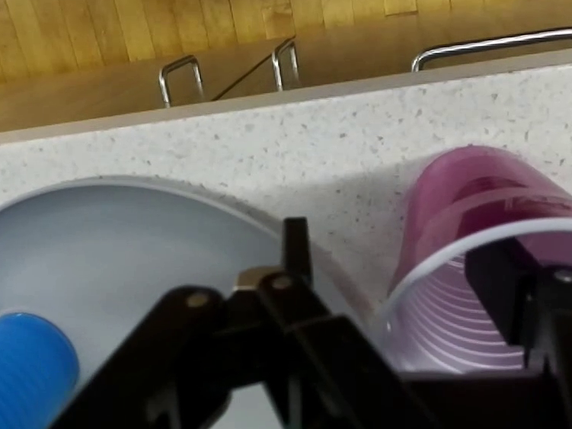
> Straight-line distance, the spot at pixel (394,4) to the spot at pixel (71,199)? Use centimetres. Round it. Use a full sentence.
The estimated distance from the spot at pixel (71,199) to the spot at pixel (394,4) is 88 centimeters.
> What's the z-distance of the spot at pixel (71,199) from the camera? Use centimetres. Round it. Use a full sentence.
From the lens, the spot at pixel (71,199) is about 27 centimeters away.
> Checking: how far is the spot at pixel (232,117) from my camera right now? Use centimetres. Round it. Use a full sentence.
The depth of the spot at pixel (232,117) is 25 centimeters.
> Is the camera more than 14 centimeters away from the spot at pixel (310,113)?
yes
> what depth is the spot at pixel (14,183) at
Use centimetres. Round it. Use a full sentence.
Looking through the camera, the spot at pixel (14,183) is about 28 centimeters away.
